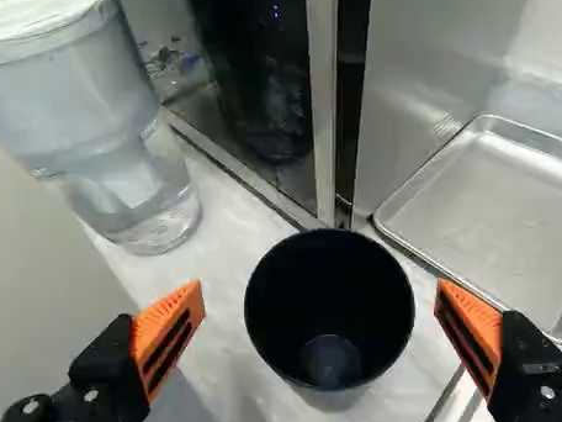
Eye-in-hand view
Input: Give me the direct distance from the spot at column 106, row 99 to the metal tray near column 515, row 222. I need it in cm. Leave out the unit.
Output: 46.0
Input: Tell me if the spot at column 505, row 206 is beyond 18cm from the camera. Answer yes or no.
Output: yes
Input: As seen in the photo, which lies farther from the camera: the spot at column 297, row 210 or the spot at column 97, row 415?
Output: spot at column 297, row 210
Input: the camera and the metal tray near column 515, row 222 more than 80cm apart? Answer yes or no.
Output: no
Input: Estimate how far from the lens the spot at column 317, row 263 is. I need it in cm. Leave out the unit.
Output: 22.2
